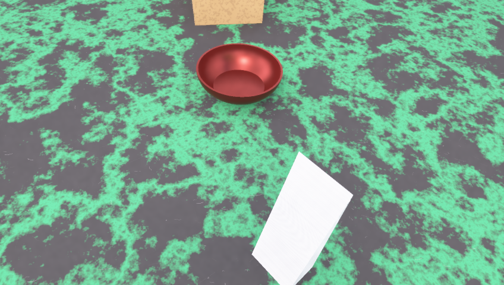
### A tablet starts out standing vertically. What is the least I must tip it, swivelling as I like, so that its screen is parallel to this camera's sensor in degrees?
49

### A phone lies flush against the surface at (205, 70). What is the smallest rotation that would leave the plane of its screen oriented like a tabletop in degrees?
54

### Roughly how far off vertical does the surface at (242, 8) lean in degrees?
0

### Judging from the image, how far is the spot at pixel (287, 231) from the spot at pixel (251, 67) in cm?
28.4

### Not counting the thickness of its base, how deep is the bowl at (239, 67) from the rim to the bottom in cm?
3.0

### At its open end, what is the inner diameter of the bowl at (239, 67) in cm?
10.9

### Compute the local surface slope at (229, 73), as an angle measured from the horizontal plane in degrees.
2

